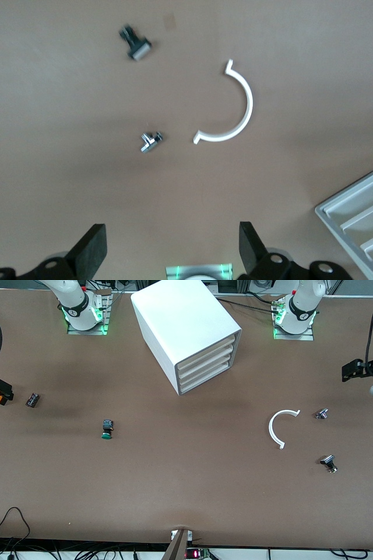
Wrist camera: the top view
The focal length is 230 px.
Please tell me the depth of pixel (207, 270) as seen from the camera. Measure in centimetres. Digits only. 65.5
Guess how far pixel (239, 203) is from the lens. Measure in centimetres. Digits only. 58.5
distance pixel (239, 203) and pixel (207, 270)
Measure in centimetres. Digits only. 24.1
Is the separation between pixel (42, 128) and the camera under 100 centimeters? (yes/no) yes
Can you tell how far pixel (3, 135) is from the camera, in centimetres? Digits only. 54.8
I'd like the distance from the camera to pixel (116, 127). Measure in centimetres. Digits only. 53.4
how far apart pixel (42, 128) and pixel (26, 30)
Measure in centimetres. Digits only. 21.4
